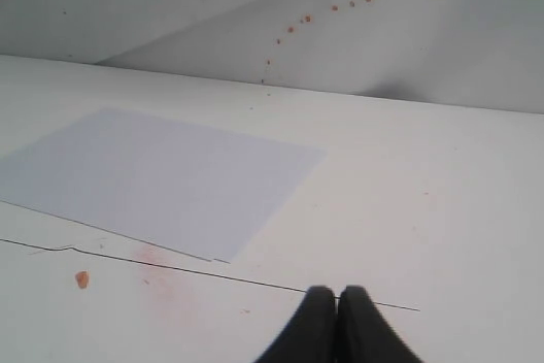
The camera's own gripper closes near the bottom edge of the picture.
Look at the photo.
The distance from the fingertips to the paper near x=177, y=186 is 411 mm.
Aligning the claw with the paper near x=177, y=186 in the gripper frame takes 145 mm to the left and 81 mm down.
